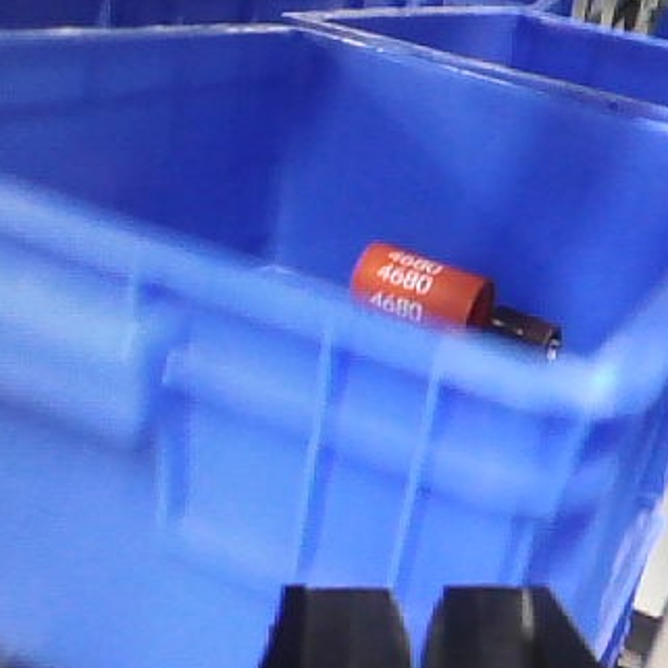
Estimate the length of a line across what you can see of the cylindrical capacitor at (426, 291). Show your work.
Real size ≈ 7.6 cm
Endpoints: (357, 267), (489, 313)
Size in pixels = √((489 - 357)² + (313 - 267)²) = 140 px
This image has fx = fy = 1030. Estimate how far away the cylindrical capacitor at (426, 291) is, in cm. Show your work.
Depth = focal length · real size / size in pixels = 1030 · 7.6 / 140 = 55.9 cm
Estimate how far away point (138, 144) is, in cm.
53.1
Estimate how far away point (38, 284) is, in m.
0.254
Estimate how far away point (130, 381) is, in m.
0.243
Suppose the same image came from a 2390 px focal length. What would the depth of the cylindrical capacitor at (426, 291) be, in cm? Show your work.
Depth = focal length · real size / size in pixels = 2390 · 7.6 / 140 = 129.7 cm
